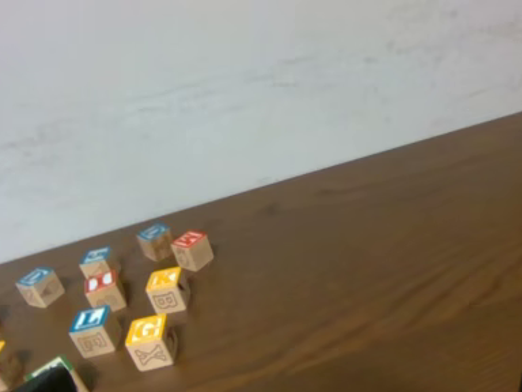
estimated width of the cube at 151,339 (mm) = 38
